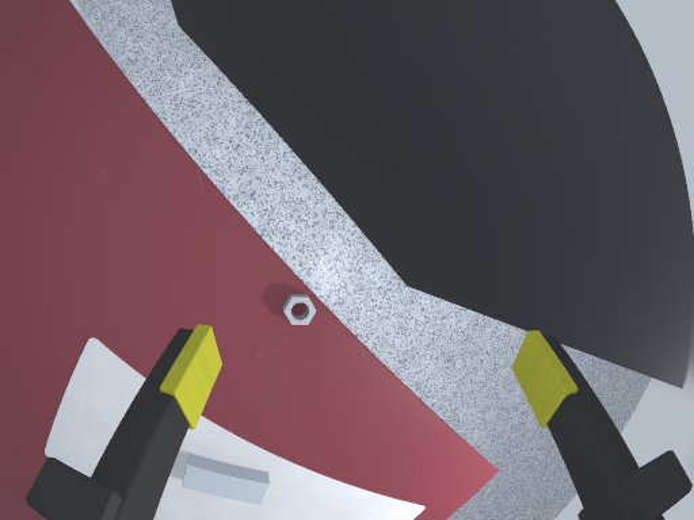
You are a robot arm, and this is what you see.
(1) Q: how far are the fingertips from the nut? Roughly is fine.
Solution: 191 mm
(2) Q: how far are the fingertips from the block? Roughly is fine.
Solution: 293 mm
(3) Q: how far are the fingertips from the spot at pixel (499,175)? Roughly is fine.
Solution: 374 mm
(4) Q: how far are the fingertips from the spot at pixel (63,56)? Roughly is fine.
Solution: 412 mm
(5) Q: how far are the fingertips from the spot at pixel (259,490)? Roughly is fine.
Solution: 301 mm
